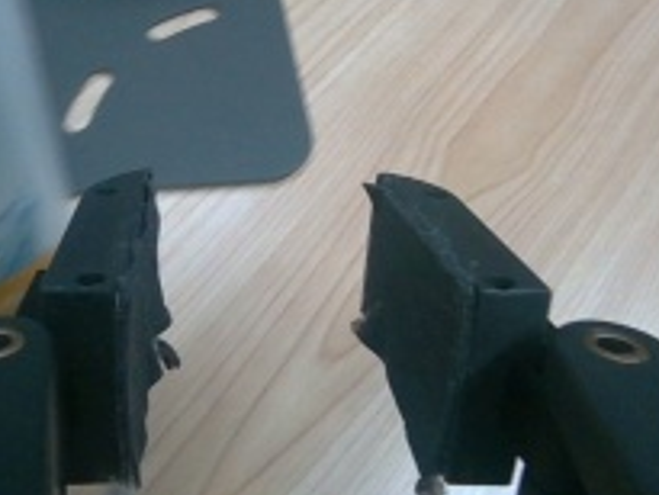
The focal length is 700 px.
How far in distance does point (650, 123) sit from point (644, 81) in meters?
0.018

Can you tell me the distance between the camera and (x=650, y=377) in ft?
0.236

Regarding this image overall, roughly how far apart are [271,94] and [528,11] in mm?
102

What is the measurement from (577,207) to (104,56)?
0.151m

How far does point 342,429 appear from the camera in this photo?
173mm

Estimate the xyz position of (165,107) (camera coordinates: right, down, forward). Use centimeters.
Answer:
(-5.0, -4.3, 20.8)

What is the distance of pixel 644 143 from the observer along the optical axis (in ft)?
0.769

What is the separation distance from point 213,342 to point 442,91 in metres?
0.113

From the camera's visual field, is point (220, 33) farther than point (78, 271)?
Yes

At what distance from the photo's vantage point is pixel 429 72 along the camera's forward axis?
0.235 metres

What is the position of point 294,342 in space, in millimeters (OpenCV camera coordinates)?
(-10, 24, 181)

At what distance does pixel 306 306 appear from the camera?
0.613 ft

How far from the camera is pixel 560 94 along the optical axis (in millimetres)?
239

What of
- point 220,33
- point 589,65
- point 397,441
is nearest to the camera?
point 397,441

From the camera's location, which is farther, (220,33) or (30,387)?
(220,33)

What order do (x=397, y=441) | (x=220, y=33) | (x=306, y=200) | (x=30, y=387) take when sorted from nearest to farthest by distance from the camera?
1. (x=30, y=387)
2. (x=397, y=441)
3. (x=306, y=200)
4. (x=220, y=33)

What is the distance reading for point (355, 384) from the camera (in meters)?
0.179

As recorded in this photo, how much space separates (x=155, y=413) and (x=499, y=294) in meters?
0.113

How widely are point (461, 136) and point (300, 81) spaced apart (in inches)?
2.07

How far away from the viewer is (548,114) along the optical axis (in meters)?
0.234

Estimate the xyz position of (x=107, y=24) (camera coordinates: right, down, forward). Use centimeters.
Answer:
(-7.4, -7.5, 22.1)

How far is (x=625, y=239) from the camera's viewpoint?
0.704 feet

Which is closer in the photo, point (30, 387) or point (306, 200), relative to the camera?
point (30, 387)
